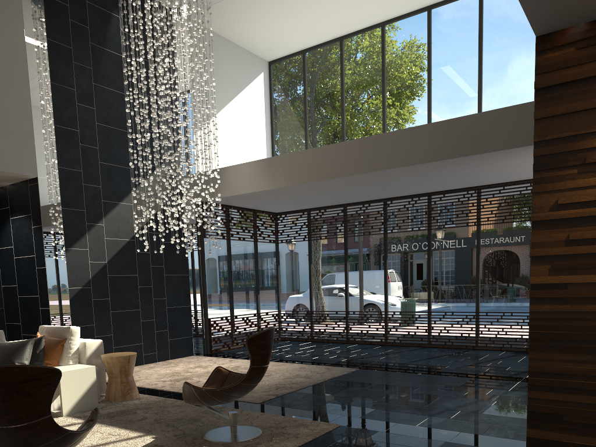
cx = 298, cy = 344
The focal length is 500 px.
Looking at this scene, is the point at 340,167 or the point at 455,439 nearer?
the point at 455,439

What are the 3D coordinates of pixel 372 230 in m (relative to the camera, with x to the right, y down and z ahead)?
(1.45, -2.20, 9.75)

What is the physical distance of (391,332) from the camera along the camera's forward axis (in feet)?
32.1

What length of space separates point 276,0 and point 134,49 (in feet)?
8.75

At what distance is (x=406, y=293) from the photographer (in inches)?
374

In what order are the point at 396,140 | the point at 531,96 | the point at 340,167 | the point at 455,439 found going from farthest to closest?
the point at 531,96 > the point at 340,167 > the point at 396,140 > the point at 455,439

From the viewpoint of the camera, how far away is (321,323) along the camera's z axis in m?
10.6

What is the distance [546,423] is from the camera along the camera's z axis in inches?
137

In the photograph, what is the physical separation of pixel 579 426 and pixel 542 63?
7.87ft

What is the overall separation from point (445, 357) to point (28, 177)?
663cm

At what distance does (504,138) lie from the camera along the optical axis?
6.11m

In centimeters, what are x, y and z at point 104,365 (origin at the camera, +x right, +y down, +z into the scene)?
(-221, 25, 572)

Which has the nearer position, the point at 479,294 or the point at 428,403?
the point at 428,403

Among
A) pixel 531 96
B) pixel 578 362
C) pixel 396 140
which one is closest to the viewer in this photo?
pixel 578 362

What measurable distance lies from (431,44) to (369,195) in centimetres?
274

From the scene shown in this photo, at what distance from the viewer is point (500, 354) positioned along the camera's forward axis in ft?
27.1

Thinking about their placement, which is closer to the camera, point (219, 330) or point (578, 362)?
point (578, 362)

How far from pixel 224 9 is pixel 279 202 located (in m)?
3.30

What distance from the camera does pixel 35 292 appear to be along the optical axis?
712 centimetres

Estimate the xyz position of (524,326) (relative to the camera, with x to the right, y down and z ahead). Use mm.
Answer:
(3750, -296, 8322)

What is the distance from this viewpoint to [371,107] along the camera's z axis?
9.48 m

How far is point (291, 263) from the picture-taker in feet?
35.9

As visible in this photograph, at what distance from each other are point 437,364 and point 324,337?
3.45m
